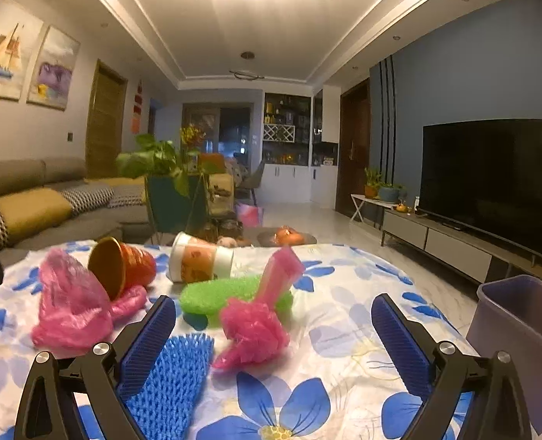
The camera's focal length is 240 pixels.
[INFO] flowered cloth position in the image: x=312, y=424
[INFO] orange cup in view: Yes
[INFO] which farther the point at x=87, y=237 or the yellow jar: Not in view
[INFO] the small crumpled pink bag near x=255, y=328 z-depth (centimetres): 17.4
